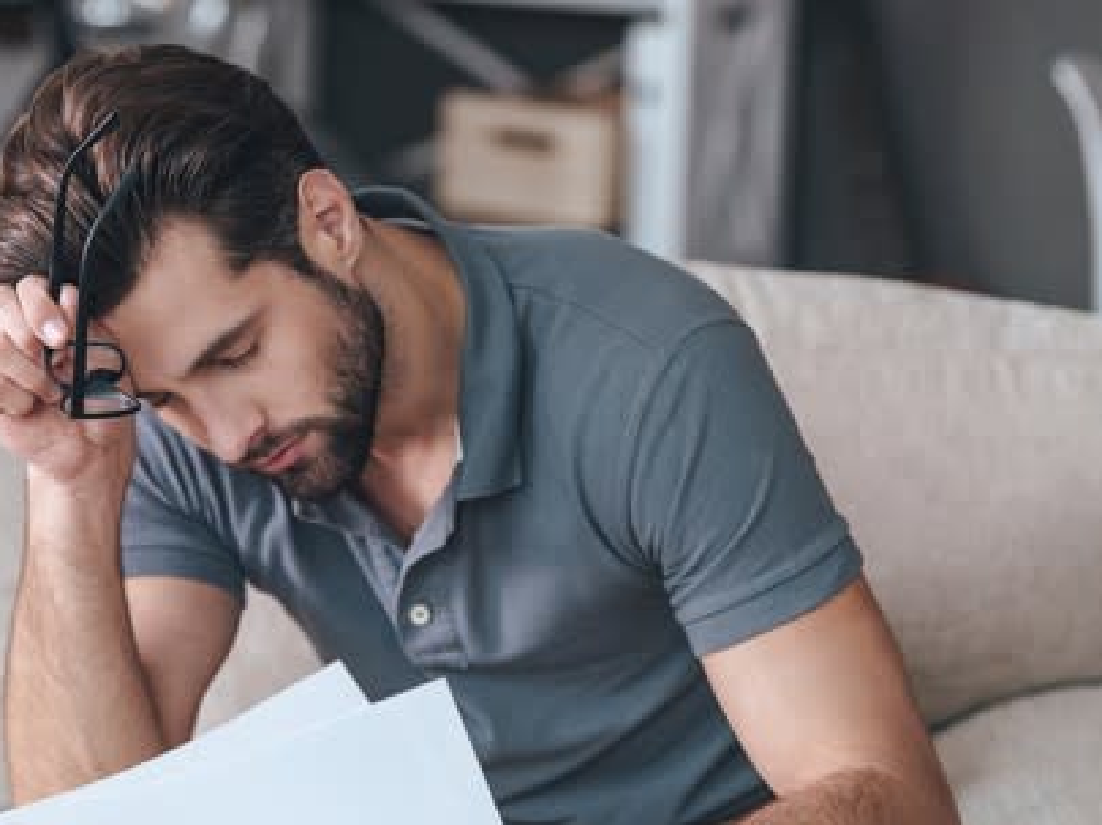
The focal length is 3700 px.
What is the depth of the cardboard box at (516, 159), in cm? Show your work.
Edge pixels: (433, 159), (621, 159)
Physical span: about 25.4 cm
Span in pixels = 621 - 433 = 188 px
Distance = focal length * physical span / span in pixels = 3700 * 25.4 / 188 = 499.9 cm
